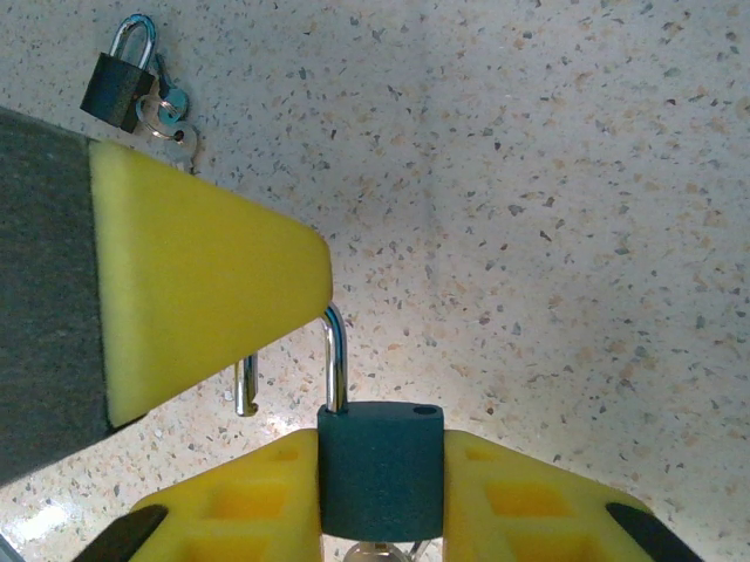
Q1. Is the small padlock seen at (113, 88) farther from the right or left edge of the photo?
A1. right

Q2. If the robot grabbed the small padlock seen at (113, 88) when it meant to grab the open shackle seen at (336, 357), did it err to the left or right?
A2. left

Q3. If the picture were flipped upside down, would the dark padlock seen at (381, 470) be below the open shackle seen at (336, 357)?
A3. no

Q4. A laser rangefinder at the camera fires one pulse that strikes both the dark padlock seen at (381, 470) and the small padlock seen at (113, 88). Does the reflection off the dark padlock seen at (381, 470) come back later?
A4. no

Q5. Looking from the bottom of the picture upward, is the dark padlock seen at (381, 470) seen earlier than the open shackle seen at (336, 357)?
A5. yes

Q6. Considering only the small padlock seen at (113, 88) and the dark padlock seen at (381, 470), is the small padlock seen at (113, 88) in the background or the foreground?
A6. the background

